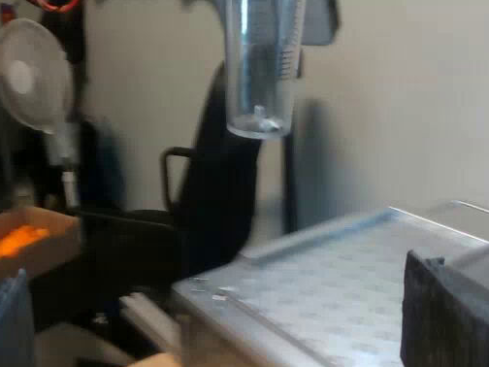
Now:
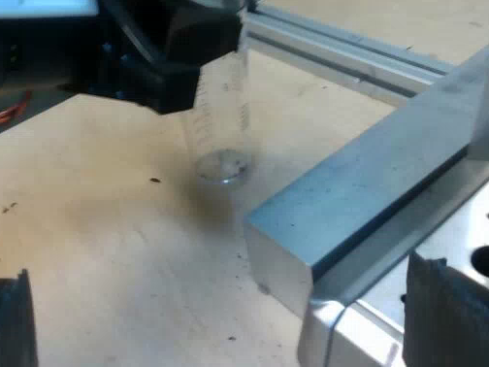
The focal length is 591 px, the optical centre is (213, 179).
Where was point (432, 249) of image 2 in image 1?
out of view
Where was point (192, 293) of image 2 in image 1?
out of view
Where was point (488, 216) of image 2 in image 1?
out of view
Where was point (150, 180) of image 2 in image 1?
out of view
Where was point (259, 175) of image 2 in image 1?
out of view
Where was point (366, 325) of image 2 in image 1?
out of view
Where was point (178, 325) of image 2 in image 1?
out of view
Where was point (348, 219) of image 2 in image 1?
out of view
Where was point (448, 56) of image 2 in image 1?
out of view
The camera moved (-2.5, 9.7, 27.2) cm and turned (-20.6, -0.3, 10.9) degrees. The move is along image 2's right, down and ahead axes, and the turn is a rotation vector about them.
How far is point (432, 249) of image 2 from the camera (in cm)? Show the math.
Same point in image 1: out of view, so can't triangulate
Depth by eye ≈ 26.3 cm
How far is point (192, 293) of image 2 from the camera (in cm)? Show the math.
Same point in image 1: out of view, so can't triangulate
Depth by eye ≈ 34.1 cm
